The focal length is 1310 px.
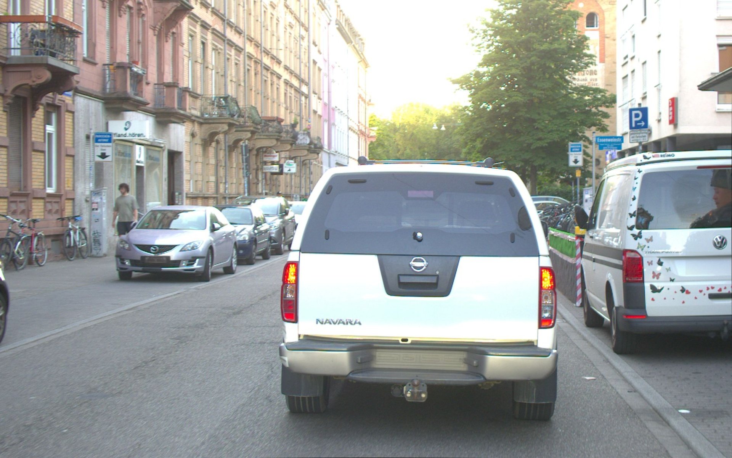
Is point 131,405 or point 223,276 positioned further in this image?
point 223,276

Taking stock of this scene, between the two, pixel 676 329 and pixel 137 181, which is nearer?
pixel 676 329

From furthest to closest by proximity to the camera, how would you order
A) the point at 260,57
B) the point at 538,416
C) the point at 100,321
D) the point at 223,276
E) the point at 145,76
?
the point at 260,57, the point at 145,76, the point at 223,276, the point at 100,321, the point at 538,416

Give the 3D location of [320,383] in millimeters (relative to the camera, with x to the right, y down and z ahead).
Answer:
(-260, 948, 7838)

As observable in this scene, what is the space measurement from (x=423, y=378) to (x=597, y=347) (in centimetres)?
645

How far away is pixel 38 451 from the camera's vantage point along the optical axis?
315 inches

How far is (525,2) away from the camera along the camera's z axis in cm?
6037

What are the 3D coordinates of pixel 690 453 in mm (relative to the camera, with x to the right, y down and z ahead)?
(2073, 1439, 8275)

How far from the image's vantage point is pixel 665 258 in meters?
12.2

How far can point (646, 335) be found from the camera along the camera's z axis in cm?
1229

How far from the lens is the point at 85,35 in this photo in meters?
29.5

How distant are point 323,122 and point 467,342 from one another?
69410 mm

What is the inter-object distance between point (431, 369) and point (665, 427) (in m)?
2.12

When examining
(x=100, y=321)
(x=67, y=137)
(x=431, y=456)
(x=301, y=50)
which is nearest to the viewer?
(x=431, y=456)

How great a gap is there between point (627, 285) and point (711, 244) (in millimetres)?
990

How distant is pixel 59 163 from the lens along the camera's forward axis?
30940 mm

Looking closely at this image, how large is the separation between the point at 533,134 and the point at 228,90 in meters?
16.0

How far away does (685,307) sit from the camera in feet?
40.1

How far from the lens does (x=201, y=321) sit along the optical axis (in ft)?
52.9

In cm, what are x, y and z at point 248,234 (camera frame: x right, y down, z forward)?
(-249, 22, 2823)

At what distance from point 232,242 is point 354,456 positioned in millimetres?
18651

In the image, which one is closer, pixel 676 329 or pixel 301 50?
pixel 676 329

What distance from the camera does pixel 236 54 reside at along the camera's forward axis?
54289mm
